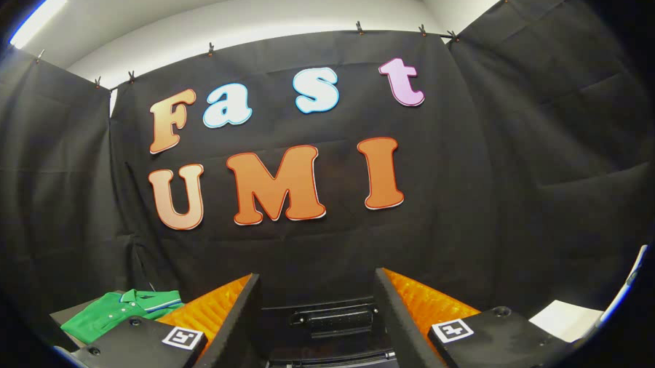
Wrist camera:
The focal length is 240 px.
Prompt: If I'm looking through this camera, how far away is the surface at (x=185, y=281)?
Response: 0.980 m

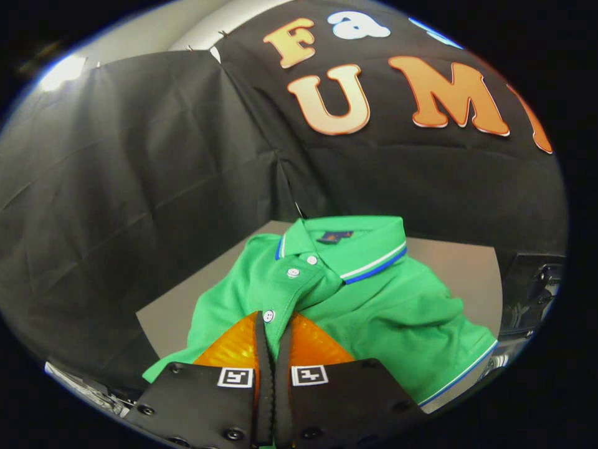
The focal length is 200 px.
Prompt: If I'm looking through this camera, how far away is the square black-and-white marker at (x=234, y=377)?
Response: 0.054 m

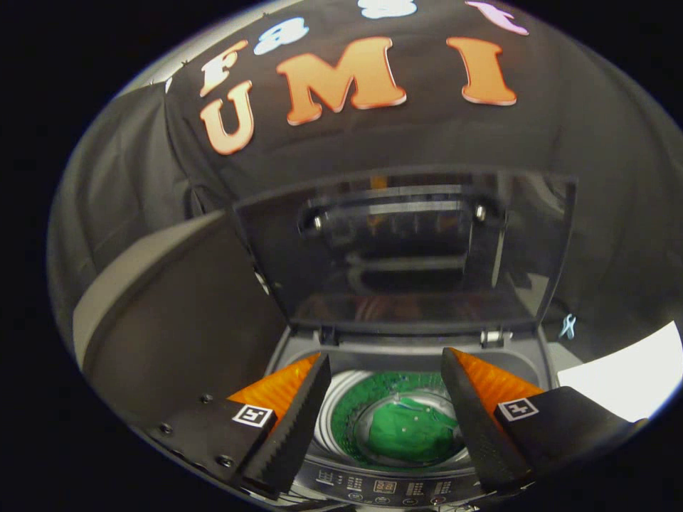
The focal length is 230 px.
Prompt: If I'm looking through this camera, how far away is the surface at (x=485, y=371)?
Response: 0.096 m

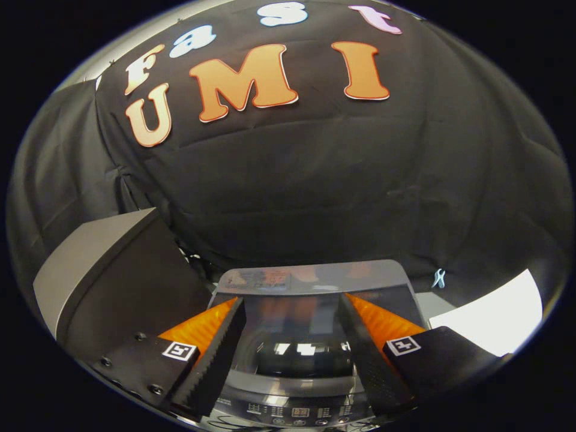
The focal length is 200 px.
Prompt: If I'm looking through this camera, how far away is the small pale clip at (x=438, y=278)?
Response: 0.874 m

